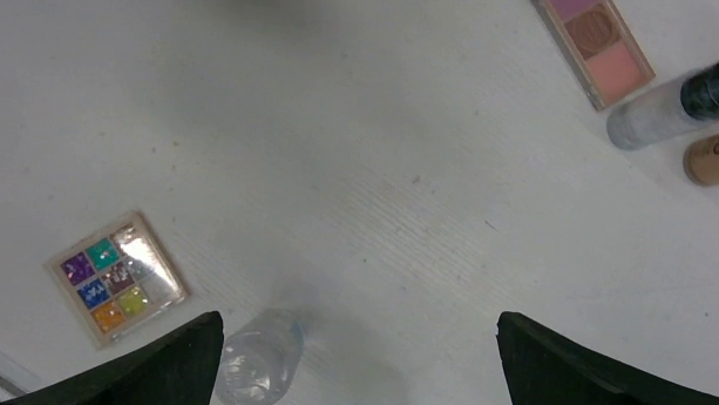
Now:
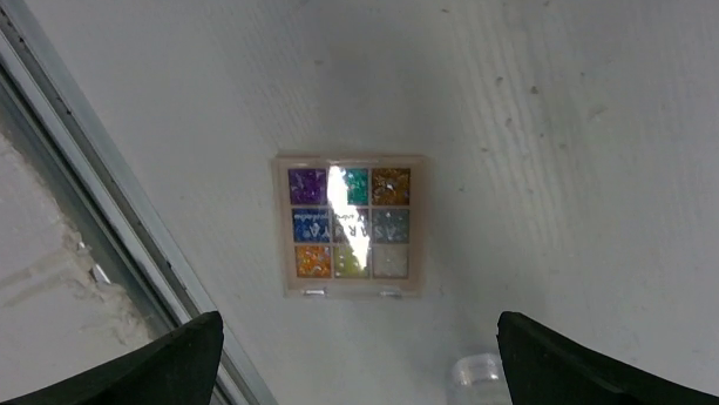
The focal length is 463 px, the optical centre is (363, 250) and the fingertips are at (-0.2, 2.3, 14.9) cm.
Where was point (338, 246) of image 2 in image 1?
[118, 296]
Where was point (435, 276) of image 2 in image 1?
[195, 279]
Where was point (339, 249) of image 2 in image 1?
[120, 297]
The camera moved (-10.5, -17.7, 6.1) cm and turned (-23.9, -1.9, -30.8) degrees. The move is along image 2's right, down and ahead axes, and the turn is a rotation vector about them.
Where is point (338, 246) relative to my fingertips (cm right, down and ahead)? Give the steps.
Same point in image 1: (118, 296)
Lens distortion: small
With the camera's turn undone = (118, 296) rotated by (23.9, 1.9, 30.8) degrees = (178, -37)
Shift in y = -37 - 246 = -283 px
Pixels from centre = -37 - 250 = -287 px
Depth = (focal length * move down - pixels from centre * move ahead) / shift = (463 * (-17.7) - (-287) * 6.1) / (-283) = (-8195.1 - (-1750.7)) / (-283) = -6444.4 / (-283) = 22.8 cm
Right of the camera = (x - centre x) * depth / focal length = (338 - 363) * 22.8 / 463 = -1.2 cm
Down from the camera = (y - centre y) * depth / focal length = (246 - 250) * 22.8 / 463 = -0.2 cm
Offset = (right, down, depth) - fingertips = (-1.2, -0.2, 22.8) - (-0.2, 2.3, 14.9) = (-1.0, -2.5, 7.9) cm
Between the fingers? no
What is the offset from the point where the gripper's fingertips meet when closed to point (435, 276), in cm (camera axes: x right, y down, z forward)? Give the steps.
Same point in image 1: (195, 279)
Lens distortion: small
With the camera's turn undone = (195, 279) rotated by (23.9, 1.9, 30.8) degrees = (259, -9)
Shift in y = -9 - 276 = -285 px
Pixels from centre = -9 - 250 = -259 px
Depth = (focal length * move down - pixels from centre * move ahead) / shift = (463 * (-17.7) - (-259) * 6.1) / (-285) = (-8195.1 - (-1579.9)) / (-285) = -6615.2 / (-285) = 23.2 cm
Right of the camera = (x - centre x) * depth / focal length = (435 - 363) * 23.2 / 463 = 3.6 cm
Down from the camera = (y - centre y) * depth / focal length = (276 - 250) * 23.2 / 463 = 1.3 cm
Offset = (right, down, depth) - fingertips = (3.6, 1.3, 23.2) - (-0.2, 2.3, 14.9) = (3.8, -1.0, 8.3) cm
Between the fingers? no
